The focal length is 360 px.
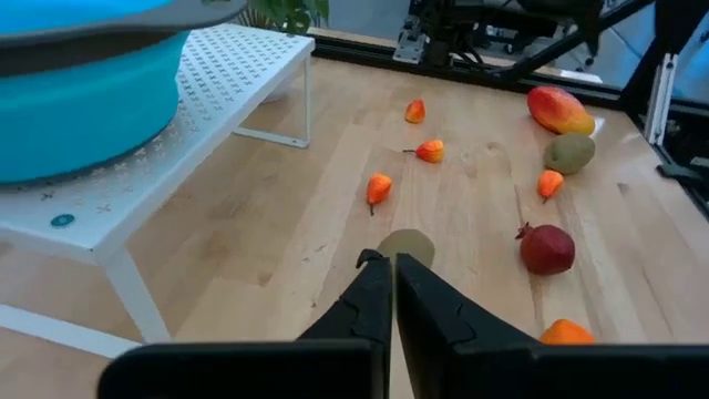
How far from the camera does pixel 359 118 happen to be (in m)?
0.55

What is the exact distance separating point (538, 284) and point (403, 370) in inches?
6.49

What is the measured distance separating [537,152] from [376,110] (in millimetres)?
252

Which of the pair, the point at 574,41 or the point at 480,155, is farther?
the point at 574,41

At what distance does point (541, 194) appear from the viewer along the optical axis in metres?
0.45

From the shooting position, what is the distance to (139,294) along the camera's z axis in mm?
199

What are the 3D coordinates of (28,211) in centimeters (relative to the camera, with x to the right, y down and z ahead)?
(-15.8, 0.4, 17.0)

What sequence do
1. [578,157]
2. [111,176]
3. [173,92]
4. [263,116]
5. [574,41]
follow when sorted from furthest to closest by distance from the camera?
[574,41] → [263,116] → [578,157] → [173,92] → [111,176]

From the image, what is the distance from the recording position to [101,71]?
0.15 m

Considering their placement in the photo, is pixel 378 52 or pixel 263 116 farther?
pixel 378 52

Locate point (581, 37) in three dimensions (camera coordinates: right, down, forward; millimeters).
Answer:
(379, -281, 600)

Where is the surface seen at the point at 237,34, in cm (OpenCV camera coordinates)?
(-13.0, -18.3, 38.7)

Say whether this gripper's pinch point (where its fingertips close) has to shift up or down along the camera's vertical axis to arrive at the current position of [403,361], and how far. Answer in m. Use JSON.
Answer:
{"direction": "down", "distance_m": 0.102}

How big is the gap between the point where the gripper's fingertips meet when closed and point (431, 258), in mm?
210

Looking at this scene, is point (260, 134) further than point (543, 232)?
Yes

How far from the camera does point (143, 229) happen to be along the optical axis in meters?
0.35

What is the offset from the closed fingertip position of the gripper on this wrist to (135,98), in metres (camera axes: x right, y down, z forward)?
(-0.121, -0.071, 0.068)

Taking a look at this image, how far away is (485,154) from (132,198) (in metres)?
0.44

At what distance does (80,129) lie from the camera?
0.16 metres

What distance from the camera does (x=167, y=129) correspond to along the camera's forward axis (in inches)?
9.28

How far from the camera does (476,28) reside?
677mm

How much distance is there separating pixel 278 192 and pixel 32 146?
0.844ft

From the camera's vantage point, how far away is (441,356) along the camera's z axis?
0.07m

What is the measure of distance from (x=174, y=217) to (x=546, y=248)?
0.36 meters

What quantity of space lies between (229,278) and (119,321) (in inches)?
3.41

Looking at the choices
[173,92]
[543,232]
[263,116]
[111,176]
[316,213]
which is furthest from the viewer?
[263,116]

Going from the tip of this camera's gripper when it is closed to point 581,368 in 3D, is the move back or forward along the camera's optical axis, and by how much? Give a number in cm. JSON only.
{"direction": "back", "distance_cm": 7.4}
